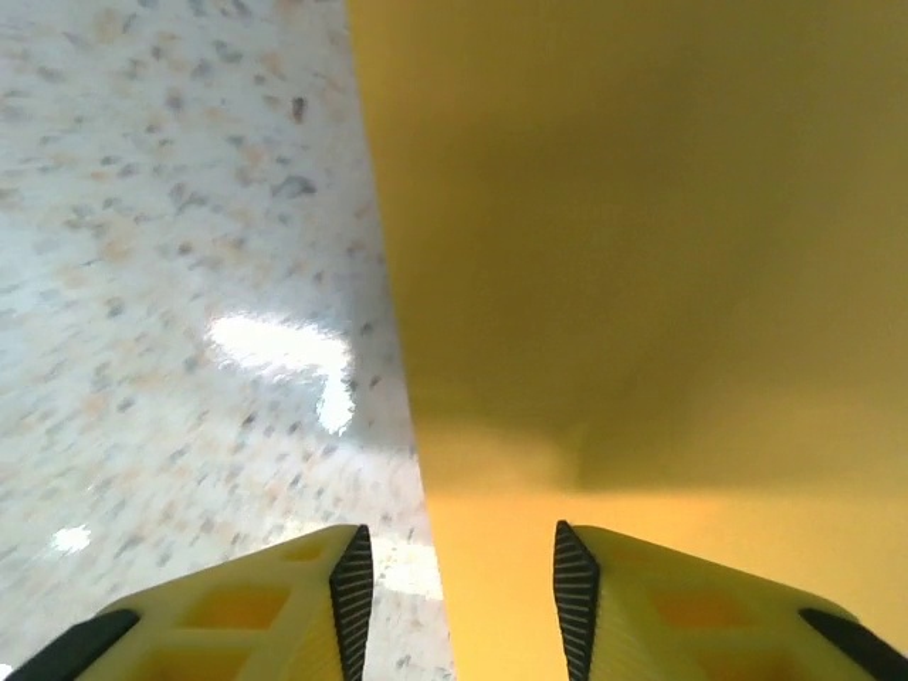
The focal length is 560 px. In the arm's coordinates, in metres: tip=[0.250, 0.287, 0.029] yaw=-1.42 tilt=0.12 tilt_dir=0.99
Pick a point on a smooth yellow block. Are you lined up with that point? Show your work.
Smooth yellow block: pixel (644, 199)
Going straight down, the gripper lands at: (472, 480)
Gap right in the picture ≈ 0.027 m
Gap up in the picture ≈ 0.056 m
Picture right, in the arm's axes = (cos(yaw), sin(yaw)) = (cos(-1.42), sin(-1.42)) = (0.150, -0.989)
Picture up, in the arm's axes = (-sin(yaw), cos(yaw)) = (0.989, 0.150)
Move = gap right × picture right + gap up × picture up = 0.027 × (0.150, -0.989) + 0.056 × (0.989, 0.150) = (0.059, -0.018) m
Target = tip + move = (0.250, 0.287) + (0.059, -0.018) = (0.309, 0.269) m
Length of the move = √(0.059² + (-0.018)²) = 0.062 m
Lined up (within 0.02 m)? 0.062 ≥ 0.02, so no
